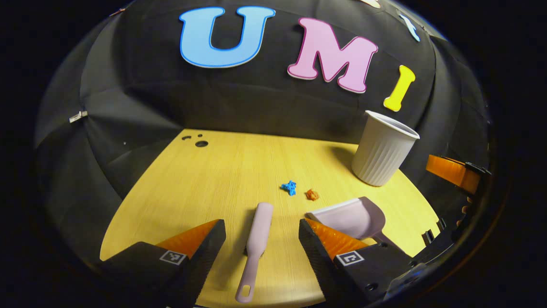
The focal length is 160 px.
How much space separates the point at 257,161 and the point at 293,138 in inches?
10.32

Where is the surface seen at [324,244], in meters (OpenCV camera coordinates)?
(0.041, 0.078, 0.094)

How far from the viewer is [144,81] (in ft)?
1.241

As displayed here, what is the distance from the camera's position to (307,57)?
41.2cm

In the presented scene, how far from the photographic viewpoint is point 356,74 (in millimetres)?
448

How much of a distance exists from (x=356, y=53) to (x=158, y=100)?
797 mm

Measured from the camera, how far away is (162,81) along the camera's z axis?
405 millimetres

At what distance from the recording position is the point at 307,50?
0.390 meters

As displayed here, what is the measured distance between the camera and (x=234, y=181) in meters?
0.405

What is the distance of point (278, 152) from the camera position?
56.5cm

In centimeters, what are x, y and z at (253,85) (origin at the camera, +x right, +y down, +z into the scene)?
(-6.6, -27.3, 48.8)

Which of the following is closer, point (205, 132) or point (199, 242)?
point (199, 242)

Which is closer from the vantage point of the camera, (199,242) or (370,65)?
(199,242)

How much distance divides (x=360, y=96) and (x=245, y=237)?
66.8cm

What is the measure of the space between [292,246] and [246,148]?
1.347ft

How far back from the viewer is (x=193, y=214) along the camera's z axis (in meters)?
0.284

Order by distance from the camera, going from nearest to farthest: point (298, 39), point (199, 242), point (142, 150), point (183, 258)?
point (183, 258), point (199, 242), point (298, 39), point (142, 150)

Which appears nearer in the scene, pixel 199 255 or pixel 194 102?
pixel 199 255

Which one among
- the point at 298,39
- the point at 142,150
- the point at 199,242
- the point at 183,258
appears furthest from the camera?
the point at 142,150

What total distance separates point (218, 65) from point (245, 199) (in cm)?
47.8

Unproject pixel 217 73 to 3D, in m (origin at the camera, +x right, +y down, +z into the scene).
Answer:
(-0.185, -0.314, 0.434)

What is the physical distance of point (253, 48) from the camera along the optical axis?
1.236 ft

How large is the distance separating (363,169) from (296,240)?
0.367 meters
